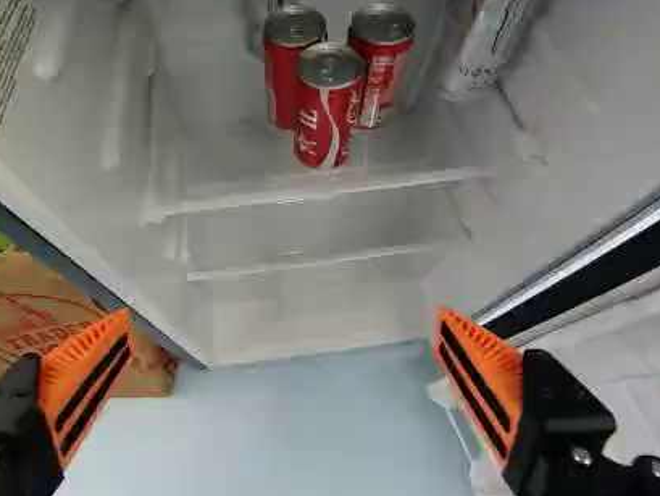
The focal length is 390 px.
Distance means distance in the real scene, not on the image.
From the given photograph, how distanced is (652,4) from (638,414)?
0.925ft

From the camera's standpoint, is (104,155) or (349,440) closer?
(104,155)

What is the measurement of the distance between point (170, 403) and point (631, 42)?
0.711 meters

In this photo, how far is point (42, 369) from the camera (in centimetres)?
12.1

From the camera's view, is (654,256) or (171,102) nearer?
(654,256)

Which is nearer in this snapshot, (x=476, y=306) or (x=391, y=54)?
(x=391, y=54)

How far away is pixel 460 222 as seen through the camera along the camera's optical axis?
58.4 cm

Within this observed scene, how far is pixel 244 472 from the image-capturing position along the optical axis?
23.45 inches

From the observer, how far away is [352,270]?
2.451 ft

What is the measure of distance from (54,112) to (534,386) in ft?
0.885

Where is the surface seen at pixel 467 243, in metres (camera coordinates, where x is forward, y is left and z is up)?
(0.575, -0.191, 0.008)

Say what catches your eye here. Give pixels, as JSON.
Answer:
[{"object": "wire-free shelf", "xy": [204, 199]}]

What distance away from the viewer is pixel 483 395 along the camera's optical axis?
0.148 m

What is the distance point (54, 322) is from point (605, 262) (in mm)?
612

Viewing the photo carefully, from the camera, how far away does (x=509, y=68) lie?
427 mm

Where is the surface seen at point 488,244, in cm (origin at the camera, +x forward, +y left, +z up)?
(52.6, -20.0, 0.6)

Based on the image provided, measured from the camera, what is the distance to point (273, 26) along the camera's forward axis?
32.1 cm

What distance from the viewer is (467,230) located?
571 millimetres
